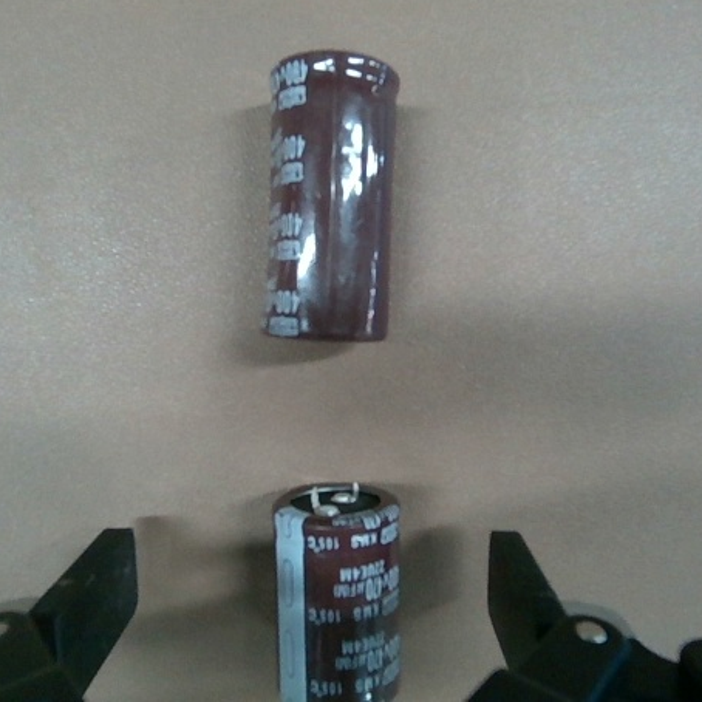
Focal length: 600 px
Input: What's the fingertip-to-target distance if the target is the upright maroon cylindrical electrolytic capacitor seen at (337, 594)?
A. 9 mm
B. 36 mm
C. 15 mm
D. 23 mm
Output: B
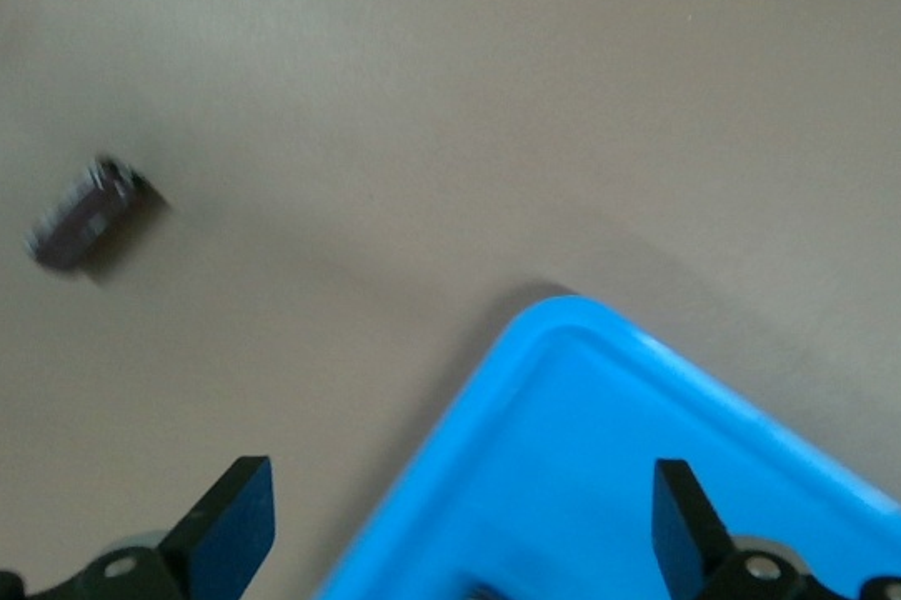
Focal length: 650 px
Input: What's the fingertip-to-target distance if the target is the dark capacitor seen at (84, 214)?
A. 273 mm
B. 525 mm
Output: A
